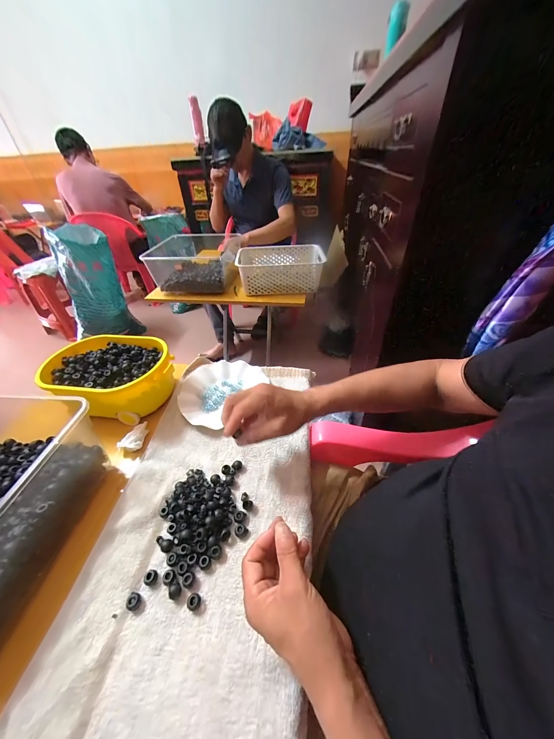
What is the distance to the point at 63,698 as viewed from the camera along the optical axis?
0.252 m

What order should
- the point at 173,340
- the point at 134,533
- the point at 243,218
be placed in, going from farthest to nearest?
the point at 173,340, the point at 243,218, the point at 134,533

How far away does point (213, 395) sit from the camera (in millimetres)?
545

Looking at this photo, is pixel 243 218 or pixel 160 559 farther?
pixel 243 218

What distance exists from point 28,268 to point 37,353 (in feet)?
1.812

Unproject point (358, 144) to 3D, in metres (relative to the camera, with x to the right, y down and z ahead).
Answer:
(0.389, -1.071, 1.217)

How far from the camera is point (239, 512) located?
36.4cm

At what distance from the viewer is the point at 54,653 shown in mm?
274

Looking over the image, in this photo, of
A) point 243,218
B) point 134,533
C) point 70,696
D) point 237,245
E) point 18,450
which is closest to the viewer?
point 70,696

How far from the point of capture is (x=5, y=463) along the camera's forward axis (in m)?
0.400

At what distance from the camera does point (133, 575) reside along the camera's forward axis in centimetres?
32.4

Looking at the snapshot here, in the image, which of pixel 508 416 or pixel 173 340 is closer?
pixel 508 416

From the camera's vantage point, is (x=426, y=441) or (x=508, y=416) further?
(x=426, y=441)

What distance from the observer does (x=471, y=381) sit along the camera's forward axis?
335 mm

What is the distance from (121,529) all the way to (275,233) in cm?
129.6

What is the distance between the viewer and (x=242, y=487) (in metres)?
0.399

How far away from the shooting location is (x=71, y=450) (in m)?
0.386

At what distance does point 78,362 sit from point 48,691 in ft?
1.536

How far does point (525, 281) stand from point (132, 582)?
0.790 metres

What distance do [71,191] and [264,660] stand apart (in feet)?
7.537

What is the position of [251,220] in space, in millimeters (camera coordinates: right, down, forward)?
(-145, -840, 1447)

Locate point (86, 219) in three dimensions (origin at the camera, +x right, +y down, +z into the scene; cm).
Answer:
(-117.0, -92.1, 156.8)

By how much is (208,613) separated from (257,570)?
0.297 ft
